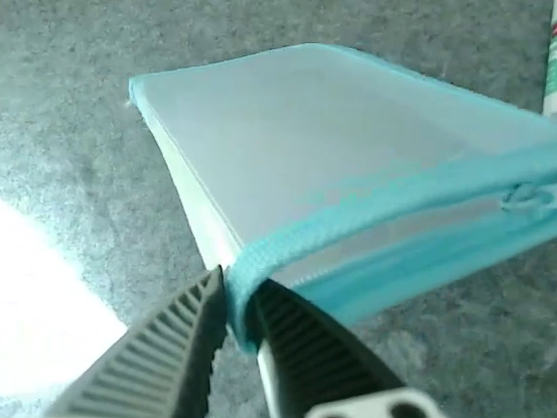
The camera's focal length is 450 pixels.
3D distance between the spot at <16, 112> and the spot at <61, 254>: 11.5 cm
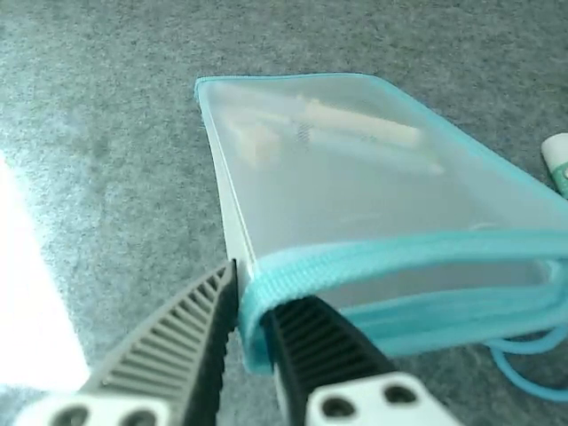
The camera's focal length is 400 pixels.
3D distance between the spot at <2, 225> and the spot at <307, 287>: 20.9 cm
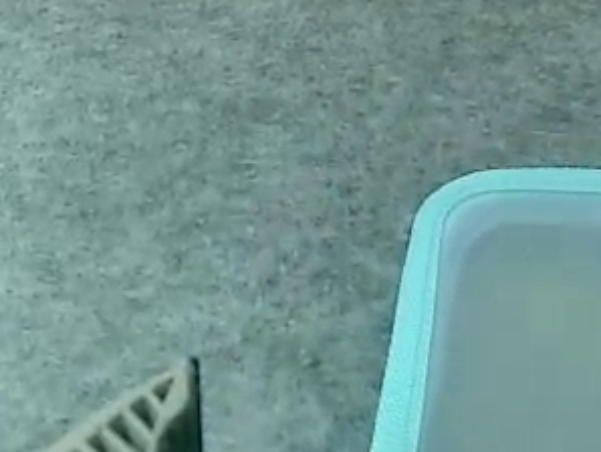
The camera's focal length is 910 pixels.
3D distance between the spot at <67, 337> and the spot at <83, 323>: 0.6 cm
